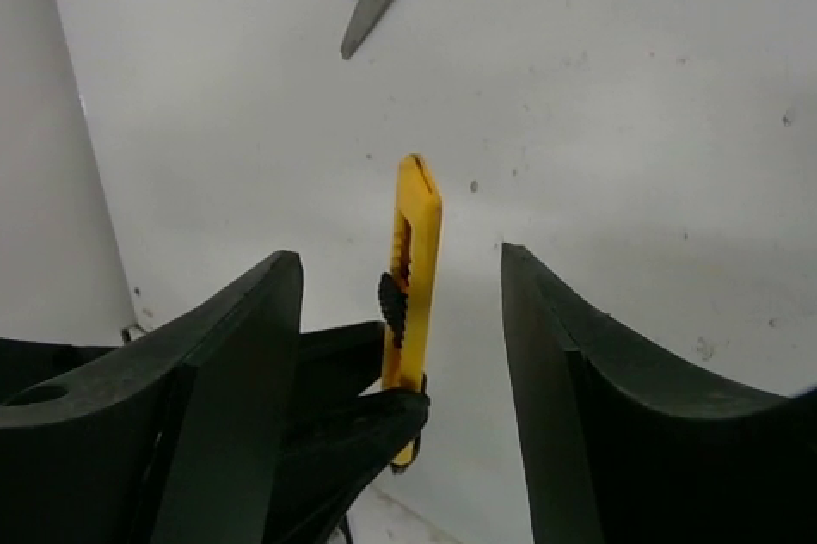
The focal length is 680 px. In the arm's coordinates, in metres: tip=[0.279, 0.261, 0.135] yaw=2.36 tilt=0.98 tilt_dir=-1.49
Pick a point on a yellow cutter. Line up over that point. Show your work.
Yellow cutter: pixel (415, 241)
Going straight down, the gripper lands at: (406, 259)
Gap right in the image ≈ 0.005 m
Gap up in the image ≈ 0.006 m
Image right, in the arm's axes = (cos(yaw), sin(yaw)) = (cos(2.36), sin(2.36)) = (-0.710, 0.704)
Image up, in the arm's axes = (-sin(yaw), cos(yaw)) = (-0.704, -0.710)
Move = gap right × image right + gap up × image up = 0.005 × (-0.710, 0.704) + 0.006 × (-0.704, -0.710) = (-0.008, -0.001) m
New position = tip + move = (0.279, 0.261) + (-0.008, -0.001) = (0.271, 0.260) m
Length of the move = √((-0.008)² + (-0.001)²) = 0.008 m
Already lined up (within 0.02 m)? 0.008 < 0.02, so yes
